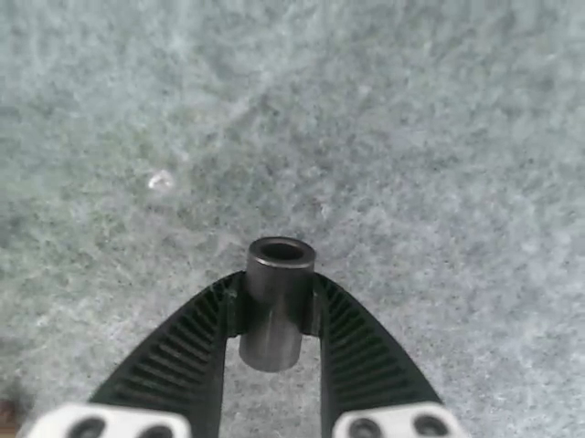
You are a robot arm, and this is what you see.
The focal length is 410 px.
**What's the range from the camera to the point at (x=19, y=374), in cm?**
About 14.5 cm

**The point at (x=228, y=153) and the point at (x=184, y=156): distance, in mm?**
About 13 mm

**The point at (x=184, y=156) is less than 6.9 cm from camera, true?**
No

